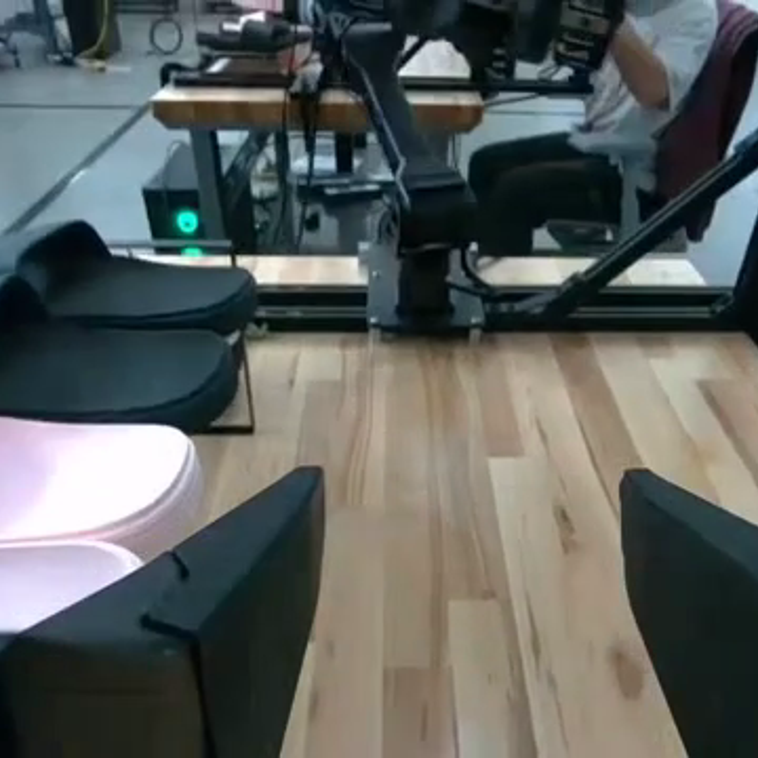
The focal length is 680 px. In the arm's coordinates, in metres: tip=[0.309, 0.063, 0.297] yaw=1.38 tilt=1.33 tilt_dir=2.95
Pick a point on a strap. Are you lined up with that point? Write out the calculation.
Strap: pixel (34, 253)
Where the gripper would land, going straight down: below the picture
Error right in the picture ≈ -0.257 m
Error up in the picture ≈ 0.323 m
Picture right, in the arm's axes = (cos(yaw), sin(yaw)) = (cos(1.38), sin(1.38)) = (0.190, 0.982)
Picture up, in the arm's axes = (-sin(yaw), cos(yaw)) = (-0.982, 0.190)
Move = error right · picture right + error up · picture up = -0.257 · (0.190, 0.982) + 0.323 · (-0.982, 0.190) = (-0.366, -0.191) m
Goal = tip + move = (0.309, 0.063) + (-0.366, -0.191) = (-0.057, -0.128) m
Distance to move = √((-0.366)² + (-0.191)²) = 0.413 m
Lined up (within 0.02 m)? 0.413 ≥ 0.02, so no
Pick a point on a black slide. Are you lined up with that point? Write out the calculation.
Black slide: pixel (102, 287)
Where the gripper would land, going straight down: below the picture
Error right in the picture ≈ -0.224 m
Error up in the picture ≈ 0.331 m
Picture right, in the arm's axes = (cos(yaw), sin(yaw)) = (cos(1.38), sin(1.38)) = (0.190, 0.982)
Picture up, in the arm's axes = (-sin(yaw), cos(yaw)) = (-0.982, 0.190)
Move = error right · picture right + error up · picture up = -0.224 · (0.190, 0.982) + 0.331 · (-0.982, 0.190) = (-0.368, -0.157) m
Goal = tip + move = (0.309, 0.063) + (-0.368, -0.157) = (-0.059, -0.094) m
Distance to move = √((-0.368)² + (-0.157)²) = 0.400 m
Lined up (within 0.02 m)? 0.400 ≥ 0.02, so no
